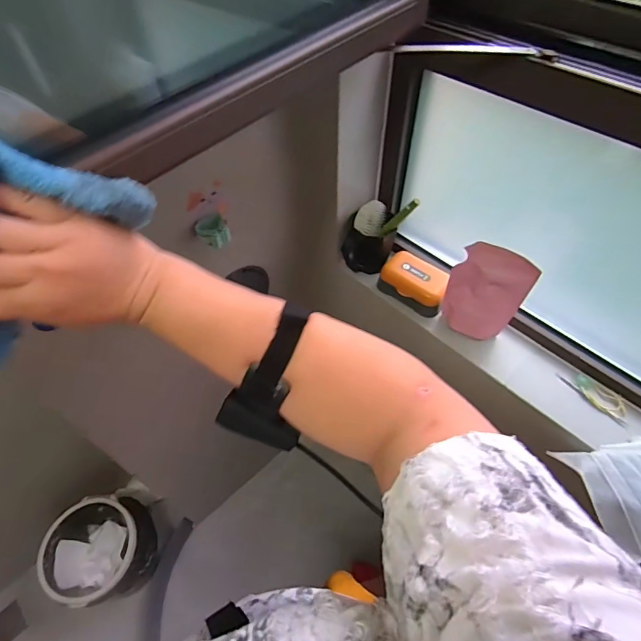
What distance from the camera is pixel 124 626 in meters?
1.204

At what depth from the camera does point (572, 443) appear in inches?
25.00

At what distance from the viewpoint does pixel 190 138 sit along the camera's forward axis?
0.346 m

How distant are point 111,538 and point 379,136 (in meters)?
1.258

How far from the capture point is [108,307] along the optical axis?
0.307 metres

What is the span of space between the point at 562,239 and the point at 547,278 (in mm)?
116

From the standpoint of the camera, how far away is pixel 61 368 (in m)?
1.303

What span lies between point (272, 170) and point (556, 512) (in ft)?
2.113

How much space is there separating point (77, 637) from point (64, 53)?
4.884ft

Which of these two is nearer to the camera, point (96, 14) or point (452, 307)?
point (452, 307)

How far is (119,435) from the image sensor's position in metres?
1.399

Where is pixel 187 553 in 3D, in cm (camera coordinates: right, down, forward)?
(-42.8, 74.2, 135.0)

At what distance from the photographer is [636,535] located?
57.1cm

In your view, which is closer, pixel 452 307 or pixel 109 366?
pixel 452 307

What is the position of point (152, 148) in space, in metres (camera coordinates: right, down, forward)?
(-0.131, -0.133, 0.323)

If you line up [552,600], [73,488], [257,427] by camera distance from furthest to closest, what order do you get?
1. [73,488]
2. [257,427]
3. [552,600]

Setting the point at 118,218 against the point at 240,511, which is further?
the point at 240,511

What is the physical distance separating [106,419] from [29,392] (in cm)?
24.3

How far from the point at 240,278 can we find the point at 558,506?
640 mm

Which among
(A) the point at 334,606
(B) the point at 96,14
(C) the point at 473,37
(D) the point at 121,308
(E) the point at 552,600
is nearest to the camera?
(E) the point at 552,600

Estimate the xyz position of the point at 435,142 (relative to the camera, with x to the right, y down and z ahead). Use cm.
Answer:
(37.2, -58.3, 140.4)

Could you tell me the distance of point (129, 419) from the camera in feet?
4.638

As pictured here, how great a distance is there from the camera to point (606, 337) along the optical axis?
1.062 meters
